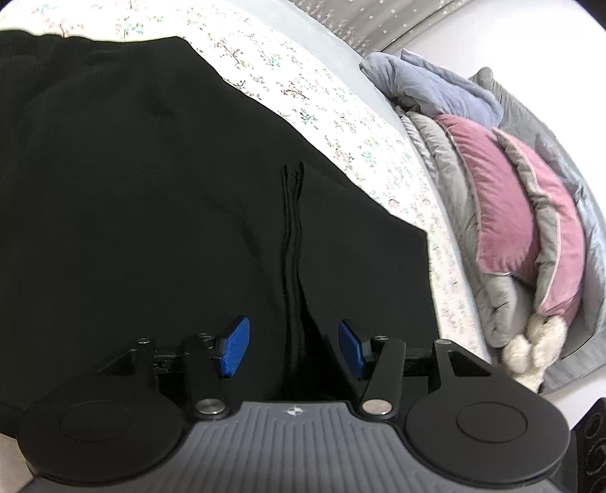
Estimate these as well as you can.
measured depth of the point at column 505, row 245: 18.8 inches
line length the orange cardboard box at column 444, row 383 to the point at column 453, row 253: not visible
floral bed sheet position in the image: column 303, row 94
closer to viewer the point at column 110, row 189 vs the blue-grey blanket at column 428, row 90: the point at column 110, row 189
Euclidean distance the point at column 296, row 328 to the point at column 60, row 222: 5.6 inches
